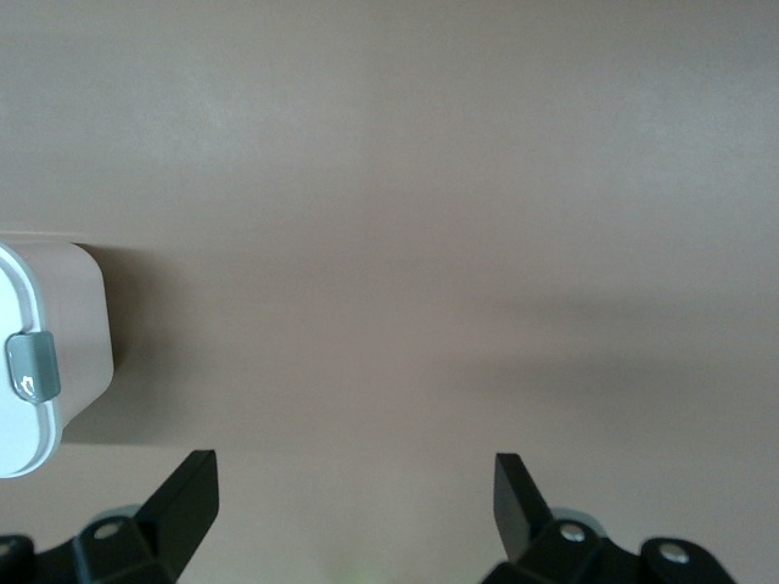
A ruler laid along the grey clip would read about 67 mm.
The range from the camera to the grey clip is 417 mm.
